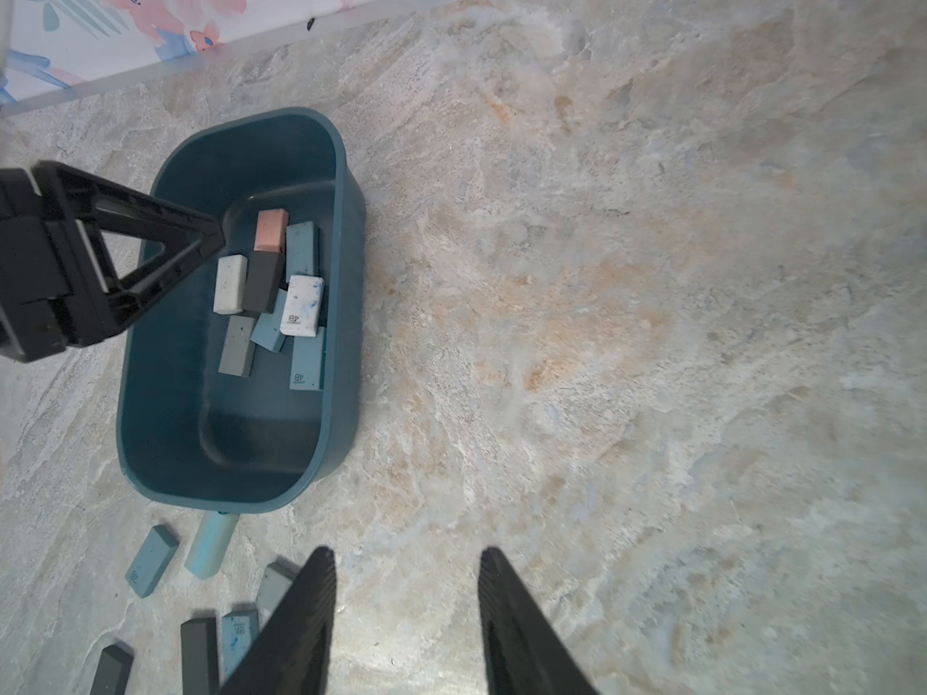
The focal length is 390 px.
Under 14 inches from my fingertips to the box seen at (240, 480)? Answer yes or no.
Yes
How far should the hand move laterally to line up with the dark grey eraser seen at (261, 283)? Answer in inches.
4.6 inches left
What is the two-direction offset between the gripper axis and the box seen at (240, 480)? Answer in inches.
4.8 inches left and 4.5 inches down
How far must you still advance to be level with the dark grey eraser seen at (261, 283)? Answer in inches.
8.9 inches
